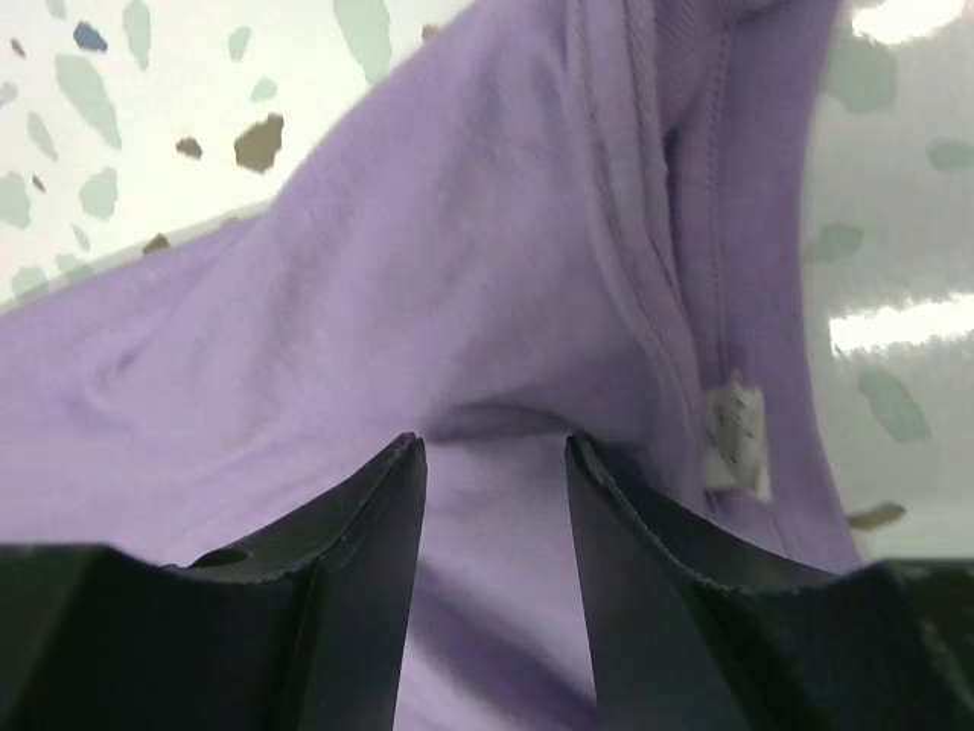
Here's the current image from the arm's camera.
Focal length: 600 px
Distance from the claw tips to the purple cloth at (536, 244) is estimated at 5.1 centimetres.
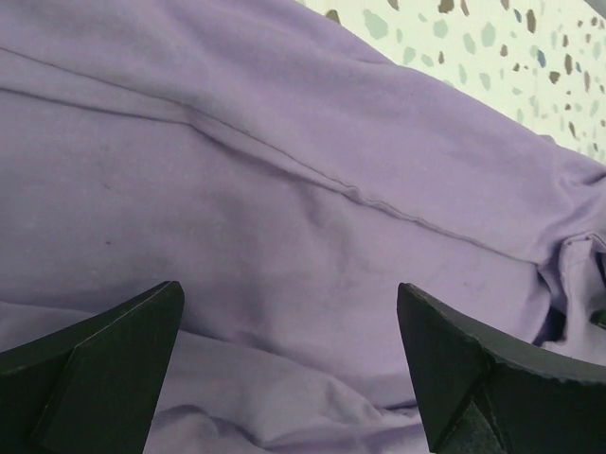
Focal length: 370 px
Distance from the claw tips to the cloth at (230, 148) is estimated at 7.3 centimetres.
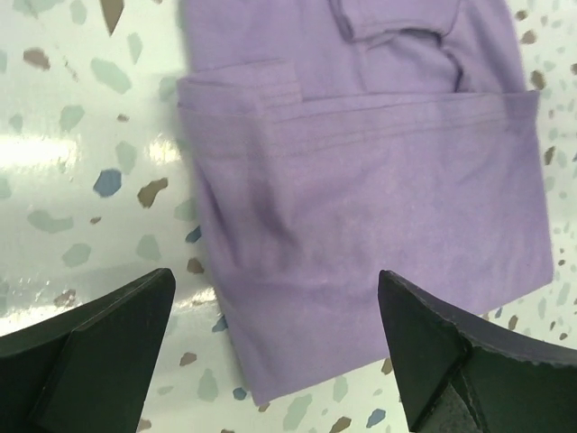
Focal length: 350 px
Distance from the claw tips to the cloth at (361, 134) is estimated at 13.8 centimetres.
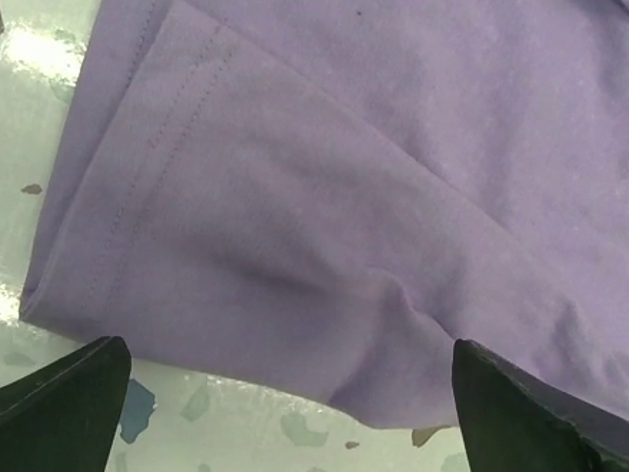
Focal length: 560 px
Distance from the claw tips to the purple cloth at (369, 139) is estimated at 7.6 centimetres.
